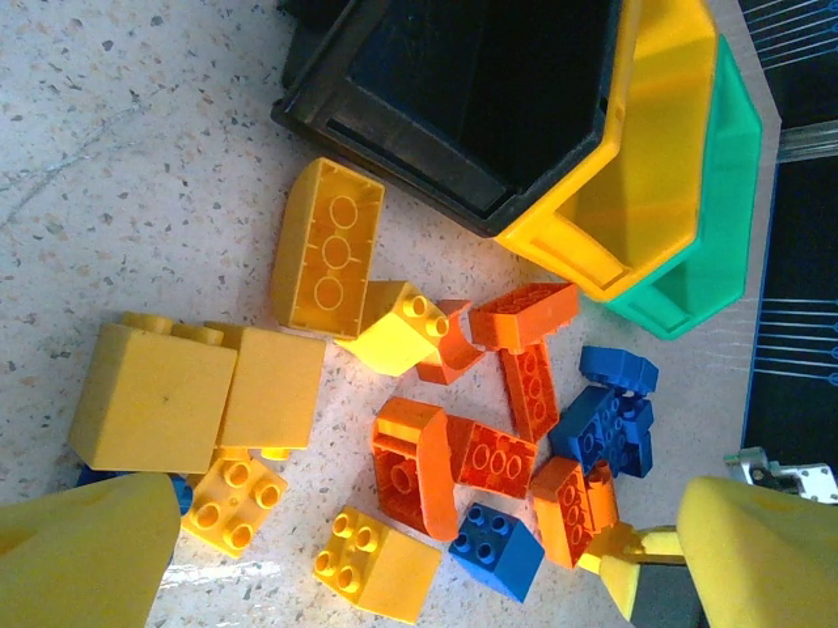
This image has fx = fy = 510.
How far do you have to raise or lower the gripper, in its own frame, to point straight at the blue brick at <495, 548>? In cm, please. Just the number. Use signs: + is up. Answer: -15.6
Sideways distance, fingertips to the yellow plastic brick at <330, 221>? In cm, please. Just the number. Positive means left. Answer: +3.7
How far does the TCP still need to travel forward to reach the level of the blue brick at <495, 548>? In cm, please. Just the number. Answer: 11.2
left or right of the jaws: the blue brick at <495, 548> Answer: right
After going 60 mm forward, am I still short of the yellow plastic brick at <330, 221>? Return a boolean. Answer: true
